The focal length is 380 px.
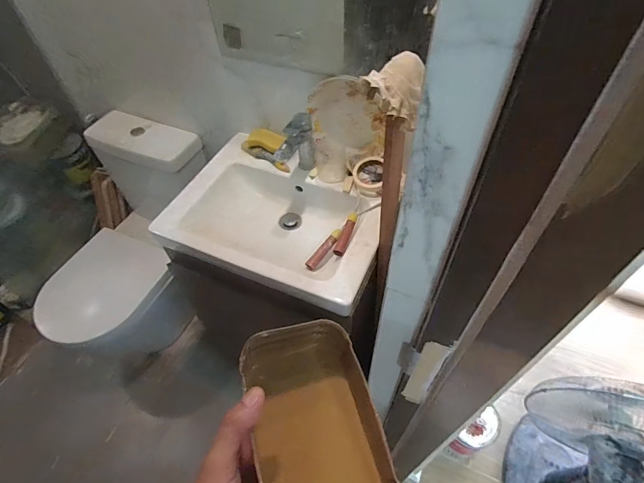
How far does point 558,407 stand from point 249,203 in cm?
109.5

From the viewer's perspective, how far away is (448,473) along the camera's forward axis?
134.5 cm

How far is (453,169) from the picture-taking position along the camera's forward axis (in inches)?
11.40

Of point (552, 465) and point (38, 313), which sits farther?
point (38, 313)

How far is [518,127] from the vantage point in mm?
240

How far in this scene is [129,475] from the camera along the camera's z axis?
154.8 cm

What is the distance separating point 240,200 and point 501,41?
0.917 metres

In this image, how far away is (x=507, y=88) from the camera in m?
0.230

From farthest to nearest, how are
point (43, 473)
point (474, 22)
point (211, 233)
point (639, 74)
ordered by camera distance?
point (43, 473) > point (211, 233) > point (474, 22) > point (639, 74)

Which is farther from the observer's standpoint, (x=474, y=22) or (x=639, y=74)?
(x=474, y=22)

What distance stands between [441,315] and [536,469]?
49.14 inches

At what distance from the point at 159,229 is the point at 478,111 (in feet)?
2.850

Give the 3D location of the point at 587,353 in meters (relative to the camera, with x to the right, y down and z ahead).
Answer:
(1.055, 0.447, 1.533)

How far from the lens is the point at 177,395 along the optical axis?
5.508 ft

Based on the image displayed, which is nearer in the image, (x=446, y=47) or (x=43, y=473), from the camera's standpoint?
(x=446, y=47)

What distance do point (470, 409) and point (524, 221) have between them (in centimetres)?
37.0

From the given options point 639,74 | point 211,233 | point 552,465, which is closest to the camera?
point 639,74

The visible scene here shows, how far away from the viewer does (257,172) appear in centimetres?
109.5

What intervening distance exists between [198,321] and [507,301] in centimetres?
157.7

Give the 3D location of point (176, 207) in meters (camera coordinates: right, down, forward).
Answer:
(-0.391, -0.092, 1.017)

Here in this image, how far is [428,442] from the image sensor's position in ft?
2.434

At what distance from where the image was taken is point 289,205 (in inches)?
43.35

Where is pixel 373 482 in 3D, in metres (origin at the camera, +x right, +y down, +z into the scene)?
(0.046, 0.216, 0.342)
